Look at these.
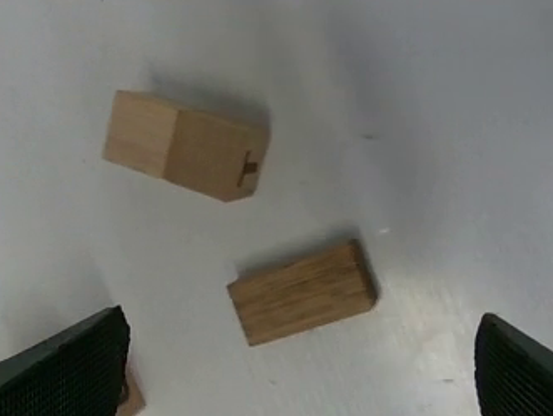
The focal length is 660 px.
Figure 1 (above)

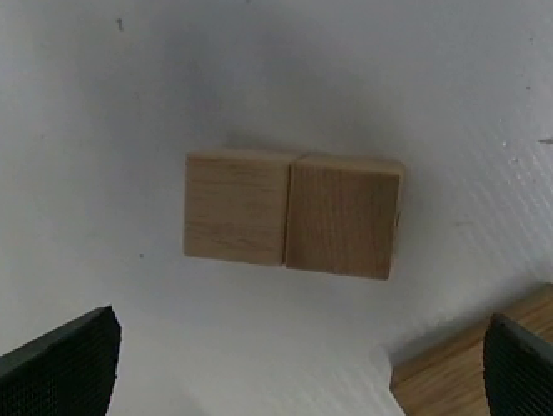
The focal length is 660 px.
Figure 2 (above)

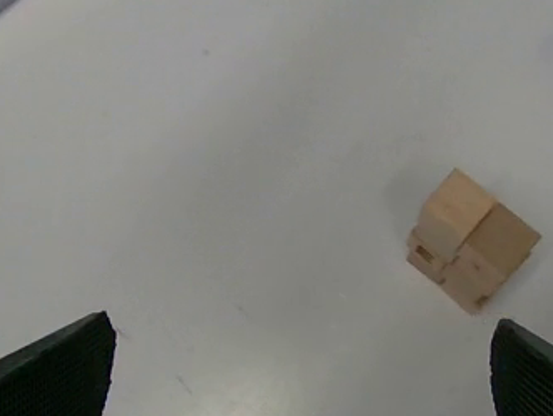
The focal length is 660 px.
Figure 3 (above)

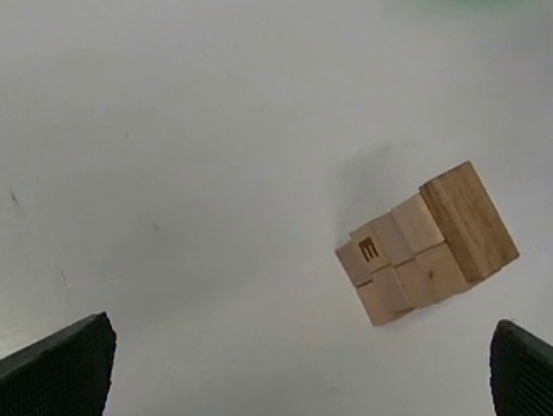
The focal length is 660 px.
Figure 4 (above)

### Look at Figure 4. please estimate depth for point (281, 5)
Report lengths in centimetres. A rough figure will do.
51 centimeters

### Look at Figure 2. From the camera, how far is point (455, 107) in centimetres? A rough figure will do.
19 centimeters

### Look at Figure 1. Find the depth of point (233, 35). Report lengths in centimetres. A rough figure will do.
29 centimeters

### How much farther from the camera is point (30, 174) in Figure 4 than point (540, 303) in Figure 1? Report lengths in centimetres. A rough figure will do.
15 centimeters

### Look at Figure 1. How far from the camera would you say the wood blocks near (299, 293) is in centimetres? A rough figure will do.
28 centimeters

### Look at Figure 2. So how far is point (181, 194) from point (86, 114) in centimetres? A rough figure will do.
4 centimeters

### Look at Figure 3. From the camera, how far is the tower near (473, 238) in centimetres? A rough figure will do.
34 centimeters

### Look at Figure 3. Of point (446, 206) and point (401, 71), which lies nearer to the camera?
point (446, 206)

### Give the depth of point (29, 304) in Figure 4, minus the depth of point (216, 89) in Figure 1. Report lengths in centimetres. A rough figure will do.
10 centimeters

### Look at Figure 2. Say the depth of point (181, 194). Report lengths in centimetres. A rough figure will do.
22 centimeters

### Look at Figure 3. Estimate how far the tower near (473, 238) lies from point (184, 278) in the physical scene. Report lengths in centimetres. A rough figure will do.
22 centimeters

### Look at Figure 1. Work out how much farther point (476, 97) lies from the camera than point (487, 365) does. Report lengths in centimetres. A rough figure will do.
12 centimeters

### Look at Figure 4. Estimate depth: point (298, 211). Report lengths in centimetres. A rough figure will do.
46 centimeters

